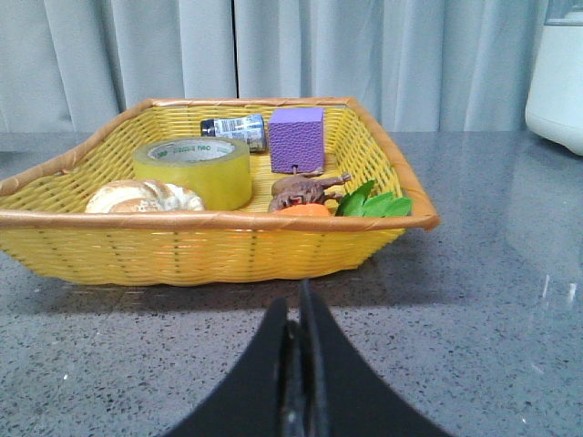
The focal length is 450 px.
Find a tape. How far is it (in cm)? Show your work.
Location: (209, 166)
Endpoints: (135, 173), (250, 173)
Apparent size = 250 - 135 = 115 px
Real size ≈ 10.4 cm
Distance from the camera = focal length · real size / apparent size = 450 · 10.4 / 115 = 40.7 cm
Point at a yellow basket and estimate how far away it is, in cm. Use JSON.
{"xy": [248, 245], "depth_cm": 26.8}
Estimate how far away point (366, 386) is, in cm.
7.3
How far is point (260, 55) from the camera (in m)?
0.72
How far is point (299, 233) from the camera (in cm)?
26.1
